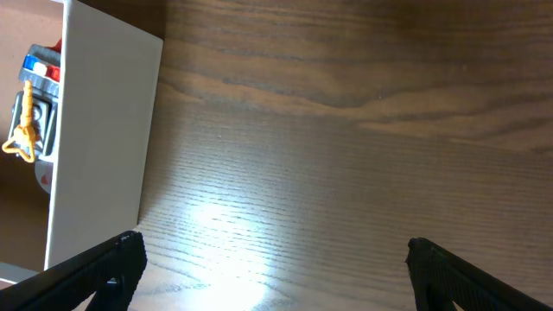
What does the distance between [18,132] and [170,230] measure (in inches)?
5.78

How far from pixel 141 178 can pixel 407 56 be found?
0.268 meters

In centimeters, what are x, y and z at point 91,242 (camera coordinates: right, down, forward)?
(-14.9, 7.2, 22.6)

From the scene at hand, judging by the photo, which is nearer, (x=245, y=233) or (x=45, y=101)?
(x=45, y=101)

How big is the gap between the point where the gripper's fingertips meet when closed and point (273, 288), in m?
0.211

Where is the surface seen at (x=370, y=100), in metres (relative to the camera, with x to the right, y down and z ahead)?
(0.083, -0.047, 0.242)

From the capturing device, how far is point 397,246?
0.260 m

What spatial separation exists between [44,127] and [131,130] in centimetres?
6.0

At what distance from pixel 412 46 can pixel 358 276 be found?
213 millimetres

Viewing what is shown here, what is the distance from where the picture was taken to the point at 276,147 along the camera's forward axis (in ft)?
0.844

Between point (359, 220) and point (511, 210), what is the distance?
5.13 inches

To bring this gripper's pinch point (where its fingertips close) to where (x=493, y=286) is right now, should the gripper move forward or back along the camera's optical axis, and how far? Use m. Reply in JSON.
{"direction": "back", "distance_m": 0.031}

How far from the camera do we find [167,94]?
10.24 inches

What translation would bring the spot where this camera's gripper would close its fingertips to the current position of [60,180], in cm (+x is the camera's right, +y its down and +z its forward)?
(-14.0, -1.7, 8.8)

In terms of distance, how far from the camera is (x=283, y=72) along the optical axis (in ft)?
0.808

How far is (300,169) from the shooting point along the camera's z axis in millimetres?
258

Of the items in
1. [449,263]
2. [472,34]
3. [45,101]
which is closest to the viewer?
[449,263]

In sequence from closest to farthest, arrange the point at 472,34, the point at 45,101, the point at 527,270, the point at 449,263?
1. the point at 449,263
2. the point at 45,101
3. the point at 472,34
4. the point at 527,270

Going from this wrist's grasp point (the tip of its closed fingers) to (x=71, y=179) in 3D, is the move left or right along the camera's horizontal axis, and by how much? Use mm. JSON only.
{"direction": "left", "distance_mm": 140}

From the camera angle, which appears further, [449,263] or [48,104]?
[48,104]

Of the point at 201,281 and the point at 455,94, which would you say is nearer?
the point at 455,94

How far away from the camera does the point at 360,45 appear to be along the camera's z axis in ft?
0.774

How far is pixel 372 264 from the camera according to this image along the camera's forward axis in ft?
0.870

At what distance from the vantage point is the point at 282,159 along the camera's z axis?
0.847 feet

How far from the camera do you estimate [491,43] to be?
0.740 ft

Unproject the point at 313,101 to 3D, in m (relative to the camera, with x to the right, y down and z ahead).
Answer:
(0.035, -0.047, 0.247)

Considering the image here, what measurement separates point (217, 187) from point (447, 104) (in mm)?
217
